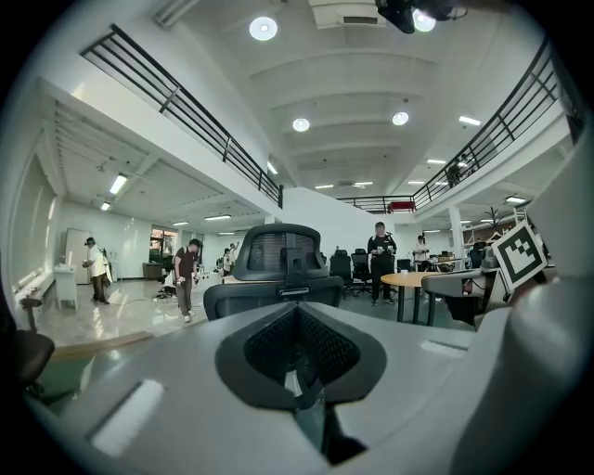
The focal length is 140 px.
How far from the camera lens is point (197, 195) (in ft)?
9.68

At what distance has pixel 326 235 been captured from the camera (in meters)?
4.52

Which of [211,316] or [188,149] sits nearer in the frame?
[211,316]

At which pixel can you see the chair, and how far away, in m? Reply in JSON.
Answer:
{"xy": [283, 270], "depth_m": 0.408}

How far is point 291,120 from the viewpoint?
168.18 inches

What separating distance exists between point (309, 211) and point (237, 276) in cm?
461.3

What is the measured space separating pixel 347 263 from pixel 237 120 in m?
4.59

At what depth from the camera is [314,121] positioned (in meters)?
4.32

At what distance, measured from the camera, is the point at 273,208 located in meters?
4.31

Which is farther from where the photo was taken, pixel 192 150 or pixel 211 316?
pixel 192 150

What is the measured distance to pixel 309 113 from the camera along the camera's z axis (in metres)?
3.99

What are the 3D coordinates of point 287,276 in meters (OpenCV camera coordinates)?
(-0.025, 0.117, 0.368)

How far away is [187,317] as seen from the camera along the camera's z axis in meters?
2.04

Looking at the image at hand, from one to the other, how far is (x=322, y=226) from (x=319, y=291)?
4.26 meters

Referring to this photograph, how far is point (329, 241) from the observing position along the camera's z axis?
443.8 centimetres

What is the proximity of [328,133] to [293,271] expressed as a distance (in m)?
6.29

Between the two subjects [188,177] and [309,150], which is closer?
[188,177]

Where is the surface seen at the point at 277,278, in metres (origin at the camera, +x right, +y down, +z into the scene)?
(-0.055, 0.132, 0.395)
